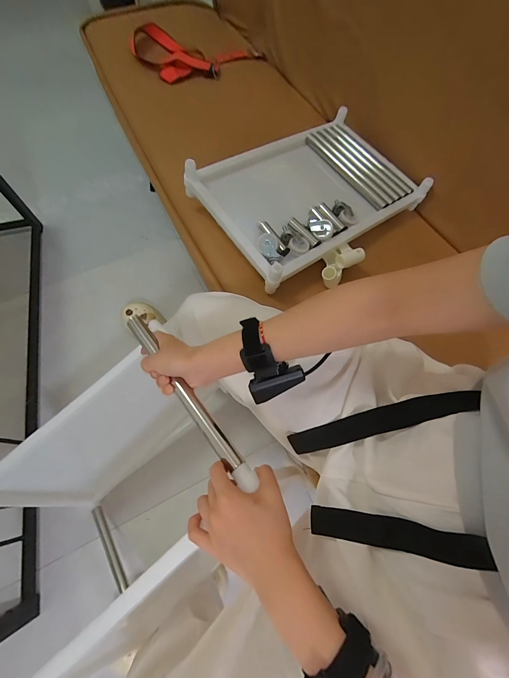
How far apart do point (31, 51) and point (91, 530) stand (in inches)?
53.75

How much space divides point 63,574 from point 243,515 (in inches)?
27.23

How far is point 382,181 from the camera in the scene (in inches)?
25.60

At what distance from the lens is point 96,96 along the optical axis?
95.4 centimetres

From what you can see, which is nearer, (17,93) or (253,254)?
(253,254)

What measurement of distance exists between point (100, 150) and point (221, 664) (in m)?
1.446

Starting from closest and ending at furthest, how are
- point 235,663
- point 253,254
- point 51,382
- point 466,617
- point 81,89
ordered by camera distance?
point 466,617, point 235,663, point 253,254, point 51,382, point 81,89

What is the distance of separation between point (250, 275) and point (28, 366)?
736 mm

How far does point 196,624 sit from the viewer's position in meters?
0.389

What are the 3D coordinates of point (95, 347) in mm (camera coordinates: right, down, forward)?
(-495, 28, 903)

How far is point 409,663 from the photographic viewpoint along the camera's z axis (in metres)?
0.274

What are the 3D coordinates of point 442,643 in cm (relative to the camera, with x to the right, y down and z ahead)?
(16.4, 26.5, 25.2)

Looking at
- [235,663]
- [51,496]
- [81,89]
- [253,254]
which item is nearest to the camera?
[235,663]

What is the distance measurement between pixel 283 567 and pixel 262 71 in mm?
1213

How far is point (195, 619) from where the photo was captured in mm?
394

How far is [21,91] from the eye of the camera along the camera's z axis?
3.107 feet

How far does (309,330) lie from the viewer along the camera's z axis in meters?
0.297

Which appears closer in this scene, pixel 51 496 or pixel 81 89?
pixel 51 496

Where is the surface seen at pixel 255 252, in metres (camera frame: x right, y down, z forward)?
(0.002, -0.158, 0.529)

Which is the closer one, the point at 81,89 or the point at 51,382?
the point at 51,382

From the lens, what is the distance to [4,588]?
65.8 cm

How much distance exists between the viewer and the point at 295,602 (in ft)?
0.764

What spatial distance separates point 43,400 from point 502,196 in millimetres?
1217
